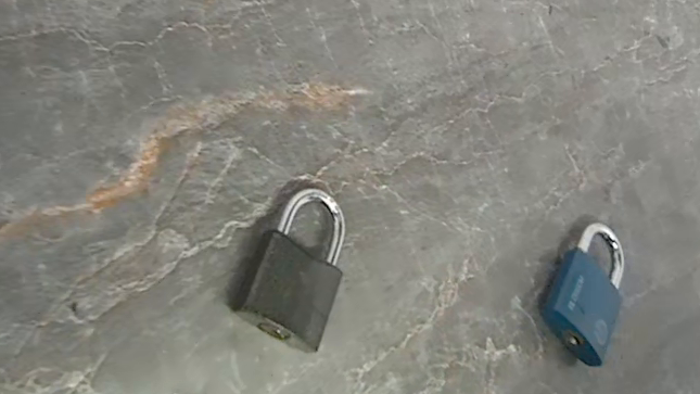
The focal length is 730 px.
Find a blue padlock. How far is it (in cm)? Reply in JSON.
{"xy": [580, 307], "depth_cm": 33.0}
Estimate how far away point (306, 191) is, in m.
0.27
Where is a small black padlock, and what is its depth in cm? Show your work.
Location: (290, 294)
Endpoints: (260, 247), (340, 280)
Size in pixels = √((340 - 260)² + (280 - 247)²) = 87 px
Physical size ≈ 3.1 cm
Distance from the camera = focal length · physical size / size in pixels = 730 · 3.1 / 87 = 26.0 cm
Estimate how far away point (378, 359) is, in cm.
27.5
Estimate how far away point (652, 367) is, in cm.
37.3
